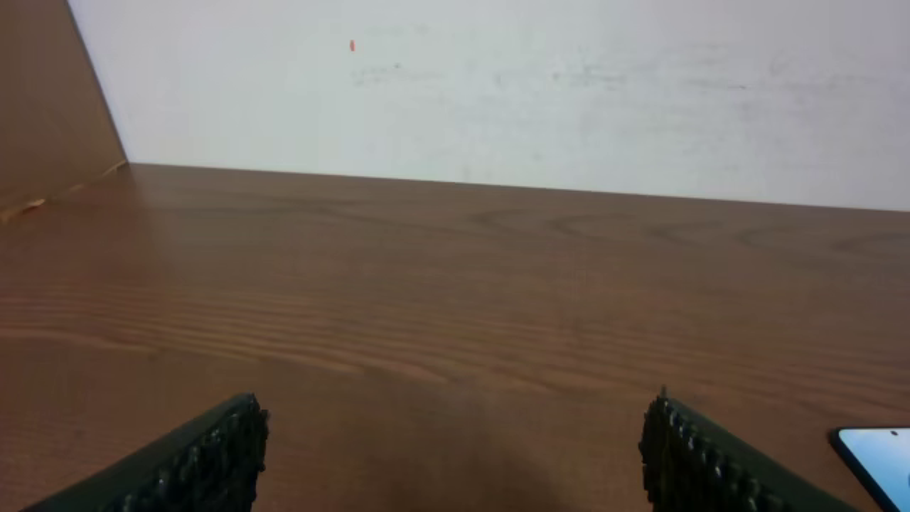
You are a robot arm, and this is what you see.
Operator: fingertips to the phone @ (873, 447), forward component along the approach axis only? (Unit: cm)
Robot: 12.6 centimetres ahead.
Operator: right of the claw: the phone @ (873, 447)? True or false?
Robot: true
